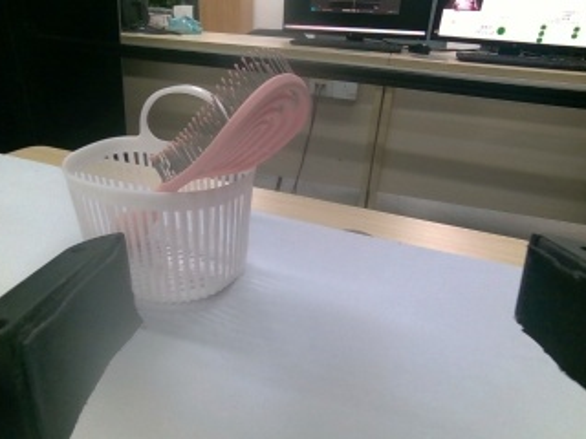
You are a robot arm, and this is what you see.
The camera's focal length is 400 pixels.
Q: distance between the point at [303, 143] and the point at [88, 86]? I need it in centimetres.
76.7 cm

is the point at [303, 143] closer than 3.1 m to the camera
yes

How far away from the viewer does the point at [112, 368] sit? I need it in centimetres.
23.7 cm

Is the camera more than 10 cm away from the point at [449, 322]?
yes

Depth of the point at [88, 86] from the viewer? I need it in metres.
1.302 m

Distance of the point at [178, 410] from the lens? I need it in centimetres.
21.5 cm

